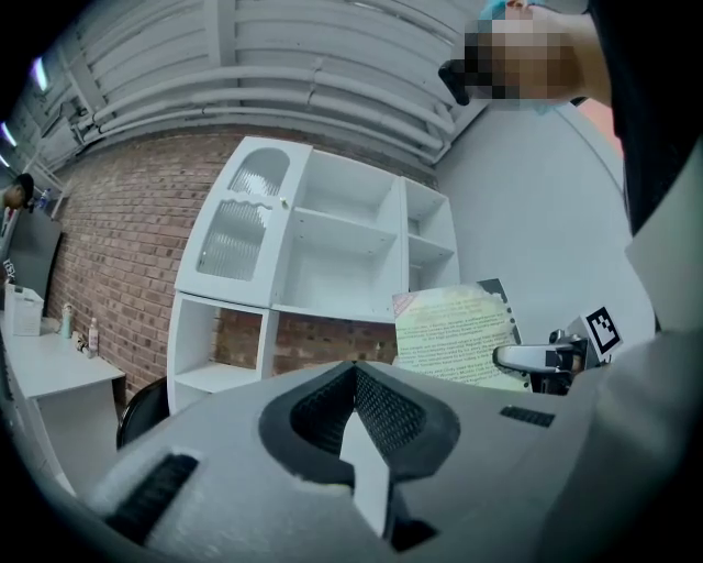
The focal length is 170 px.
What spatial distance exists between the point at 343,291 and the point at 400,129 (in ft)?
3.747

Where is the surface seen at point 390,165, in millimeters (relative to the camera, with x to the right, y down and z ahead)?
(301, -904, 1124)

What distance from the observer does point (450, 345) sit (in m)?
0.187

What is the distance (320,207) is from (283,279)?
42.3cm

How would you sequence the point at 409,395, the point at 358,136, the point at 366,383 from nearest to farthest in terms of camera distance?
the point at 409,395 → the point at 366,383 → the point at 358,136

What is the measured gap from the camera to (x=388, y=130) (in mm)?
940

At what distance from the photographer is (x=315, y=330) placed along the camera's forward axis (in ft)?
2.381

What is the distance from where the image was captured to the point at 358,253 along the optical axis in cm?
77.7

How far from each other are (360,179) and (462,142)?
43.24 inches

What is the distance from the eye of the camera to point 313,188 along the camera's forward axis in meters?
0.769

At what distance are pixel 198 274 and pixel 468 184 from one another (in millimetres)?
1543

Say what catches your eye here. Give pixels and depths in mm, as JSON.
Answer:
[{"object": "shelf", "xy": [328, 242], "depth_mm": 692}, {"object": "book", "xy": [453, 337], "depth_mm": 191}]

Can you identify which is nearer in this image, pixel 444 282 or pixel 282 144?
pixel 282 144

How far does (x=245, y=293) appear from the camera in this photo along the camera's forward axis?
1.282 feet

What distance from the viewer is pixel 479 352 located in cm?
16.9

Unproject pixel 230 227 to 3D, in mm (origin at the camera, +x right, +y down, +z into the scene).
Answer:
(-362, -161, 416)

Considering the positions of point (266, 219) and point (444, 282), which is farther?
point (444, 282)

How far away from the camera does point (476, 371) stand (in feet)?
0.527
